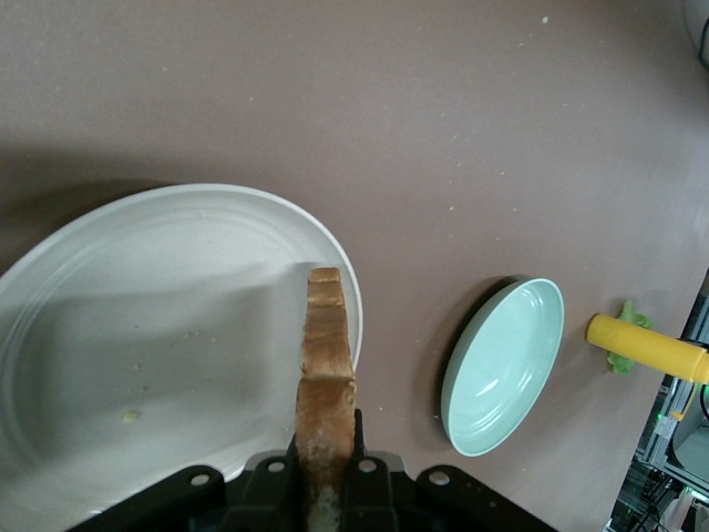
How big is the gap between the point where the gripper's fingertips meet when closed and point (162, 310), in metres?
0.113

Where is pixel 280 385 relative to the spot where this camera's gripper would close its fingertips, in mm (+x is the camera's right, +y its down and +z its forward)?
(-41, 13, 118)

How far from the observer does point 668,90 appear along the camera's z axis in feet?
1.874

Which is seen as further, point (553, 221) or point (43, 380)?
point (553, 221)

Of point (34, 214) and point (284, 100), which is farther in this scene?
point (284, 100)

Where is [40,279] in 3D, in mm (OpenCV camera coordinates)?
(-129, 4, 173)

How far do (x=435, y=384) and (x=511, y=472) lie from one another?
0.313 m

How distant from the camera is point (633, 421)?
1084 millimetres

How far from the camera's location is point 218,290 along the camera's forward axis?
0.775 feet

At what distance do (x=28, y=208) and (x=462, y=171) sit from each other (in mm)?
284

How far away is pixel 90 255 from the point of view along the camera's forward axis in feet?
0.604

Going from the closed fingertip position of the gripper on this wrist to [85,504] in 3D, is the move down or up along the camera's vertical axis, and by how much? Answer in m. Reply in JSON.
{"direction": "down", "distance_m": 0.057}

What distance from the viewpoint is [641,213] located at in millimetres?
650

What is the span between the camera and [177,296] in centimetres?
22.2

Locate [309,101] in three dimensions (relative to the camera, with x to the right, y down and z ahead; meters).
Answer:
(-0.027, -0.096, 0.241)

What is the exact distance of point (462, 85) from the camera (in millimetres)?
316

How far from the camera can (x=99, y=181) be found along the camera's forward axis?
0.188 metres

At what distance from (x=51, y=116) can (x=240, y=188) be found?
0.262ft

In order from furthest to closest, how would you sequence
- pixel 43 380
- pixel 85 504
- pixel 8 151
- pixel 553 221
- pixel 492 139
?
pixel 553 221 → pixel 492 139 → pixel 85 504 → pixel 43 380 → pixel 8 151

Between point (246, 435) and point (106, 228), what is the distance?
0.519 ft

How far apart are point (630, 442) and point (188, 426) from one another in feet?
4.185

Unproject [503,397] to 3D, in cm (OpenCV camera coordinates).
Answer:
(17.2, 14.9, 50.5)

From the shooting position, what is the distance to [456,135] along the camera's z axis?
32.8 cm

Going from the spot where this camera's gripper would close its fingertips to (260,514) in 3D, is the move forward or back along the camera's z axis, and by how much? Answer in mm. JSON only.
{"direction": "back", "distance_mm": 74}

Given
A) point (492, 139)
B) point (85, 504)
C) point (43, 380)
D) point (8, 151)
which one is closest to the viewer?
point (8, 151)

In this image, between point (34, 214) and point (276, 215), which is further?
point (276, 215)

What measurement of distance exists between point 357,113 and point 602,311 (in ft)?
1.896
